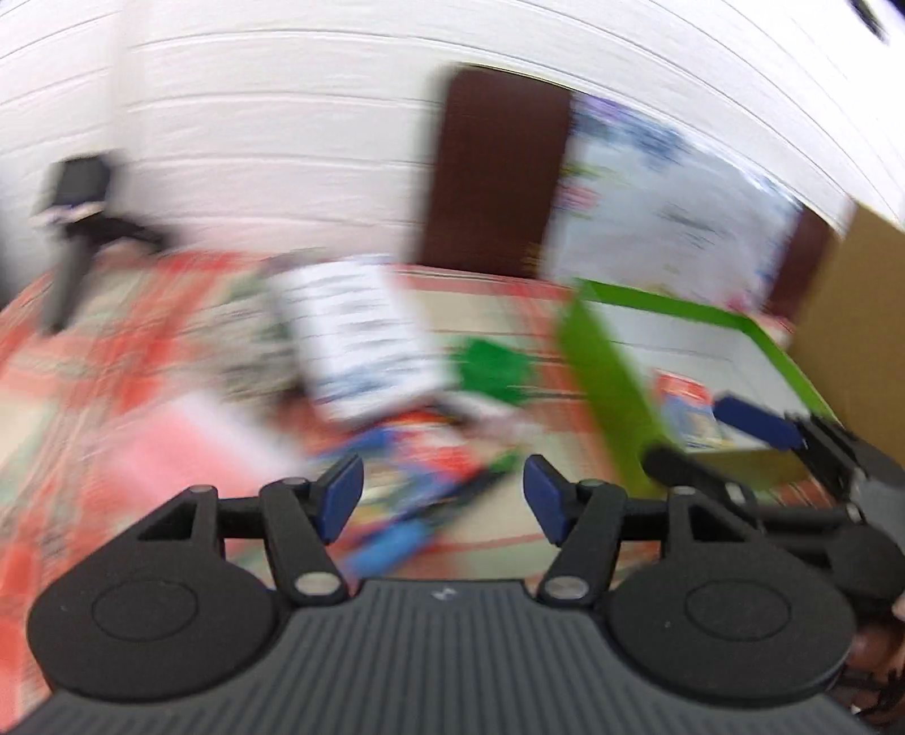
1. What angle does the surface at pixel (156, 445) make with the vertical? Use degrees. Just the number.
89
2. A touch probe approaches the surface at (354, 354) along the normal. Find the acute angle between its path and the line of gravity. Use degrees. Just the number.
24
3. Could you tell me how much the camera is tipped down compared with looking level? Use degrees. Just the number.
38
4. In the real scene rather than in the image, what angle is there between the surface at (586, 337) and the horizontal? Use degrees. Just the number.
86
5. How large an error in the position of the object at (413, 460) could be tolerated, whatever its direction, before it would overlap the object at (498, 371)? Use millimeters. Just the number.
31
